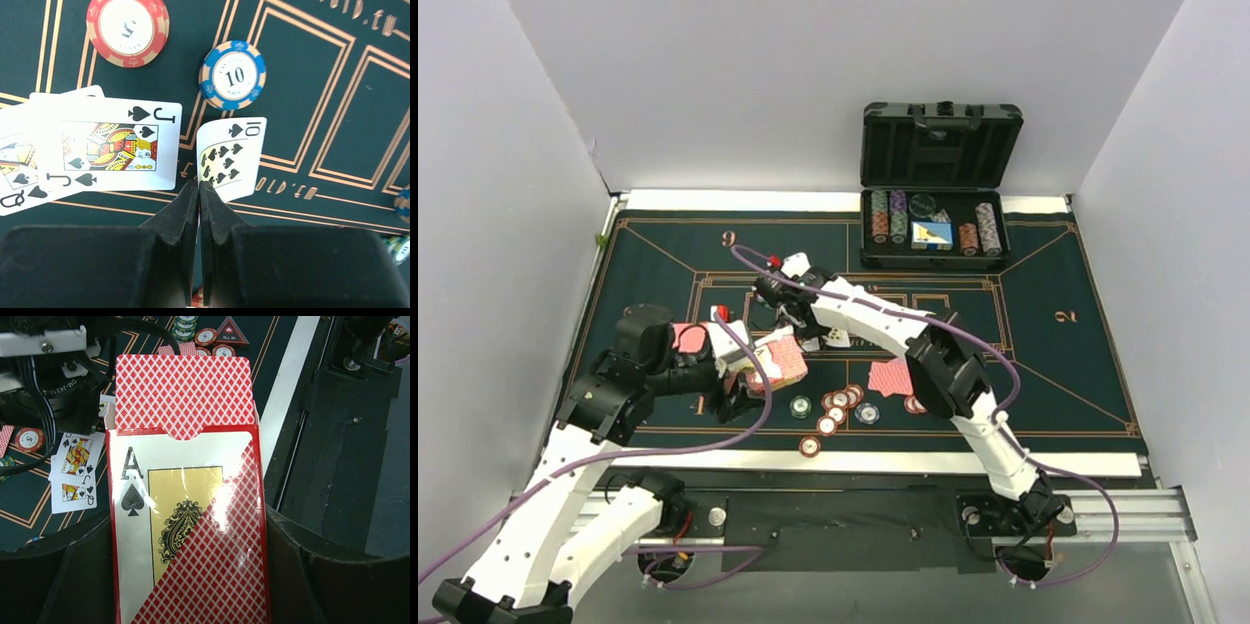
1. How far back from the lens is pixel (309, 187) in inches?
8.6 inches.
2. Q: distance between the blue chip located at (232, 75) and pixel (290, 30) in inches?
2.2 inches.
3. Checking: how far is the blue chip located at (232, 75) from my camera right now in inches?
5.9 inches.
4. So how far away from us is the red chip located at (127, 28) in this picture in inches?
5.1 inches.
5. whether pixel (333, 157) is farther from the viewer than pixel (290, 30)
Yes.
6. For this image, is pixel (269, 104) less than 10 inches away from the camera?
Yes.
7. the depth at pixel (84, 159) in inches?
6.3 inches.
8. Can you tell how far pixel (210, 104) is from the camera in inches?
6.5 inches.
